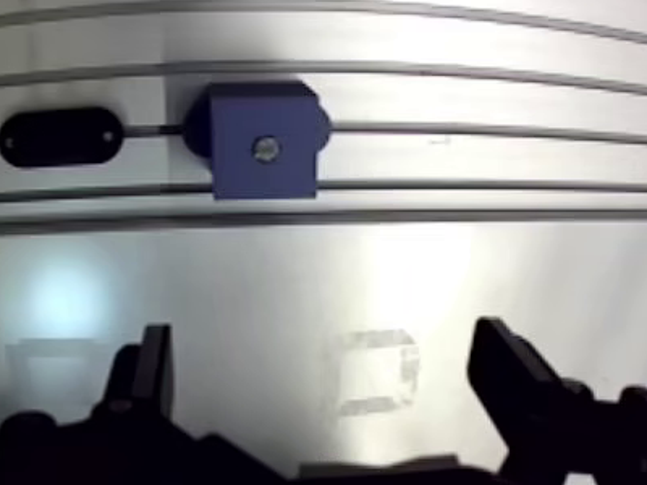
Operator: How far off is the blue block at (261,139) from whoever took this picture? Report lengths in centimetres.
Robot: Around 42.6 centimetres
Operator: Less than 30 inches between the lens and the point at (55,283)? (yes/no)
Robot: Yes
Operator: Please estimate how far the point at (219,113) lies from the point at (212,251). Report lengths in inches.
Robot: Around 5.6 inches
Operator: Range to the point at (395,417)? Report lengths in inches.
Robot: Around 24.7 inches
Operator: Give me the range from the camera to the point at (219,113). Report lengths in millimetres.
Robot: Around 413 millimetres
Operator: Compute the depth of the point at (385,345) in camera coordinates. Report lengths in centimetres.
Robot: Around 58.9 centimetres
